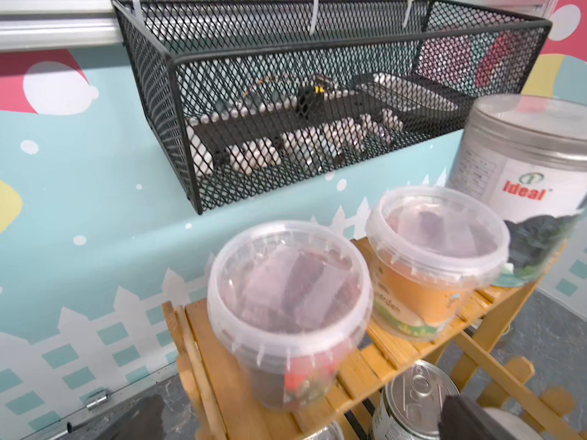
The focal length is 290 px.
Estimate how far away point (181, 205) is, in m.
0.360
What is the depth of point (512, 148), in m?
0.164
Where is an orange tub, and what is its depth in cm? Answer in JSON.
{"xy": [431, 261], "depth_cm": 13.1}
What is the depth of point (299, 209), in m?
0.479
